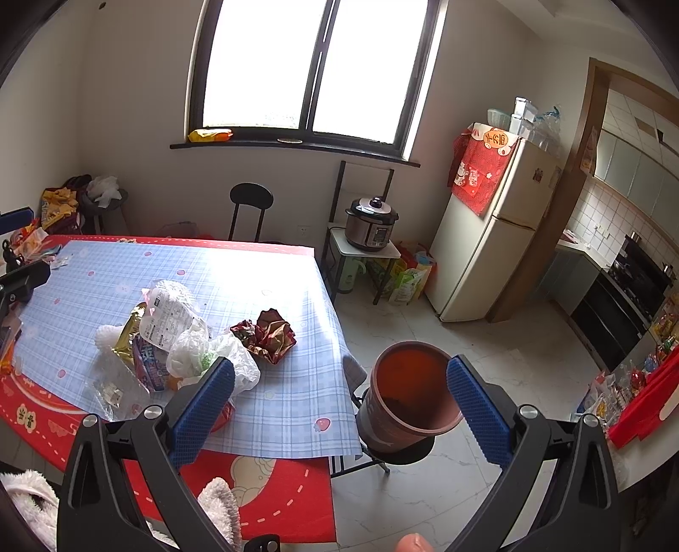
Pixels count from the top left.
The pressure cooker stays where it is. Does the brown round bin at (408,405) need to move up or down in the image to get there?
up
From the brown round bin at (408,405), which vertical direction in the image leads to the white fridge at (477,254)? Say up or down.
up
In the wrist camera image, does the pressure cooker need to be moved right or left to be at the white fridge at (477,254)?
right
So to get the pressure cooker to the brown round bin at (408,405), are we moving it closer to the camera or farther from the camera?
closer
In terms of width, is the pressure cooker smaller than 600 mm? Answer yes or no.
yes
From the camera's point of view, does the brown round bin at (408,405) need to move closer or farther to get to the white fridge at (477,254)?
farther
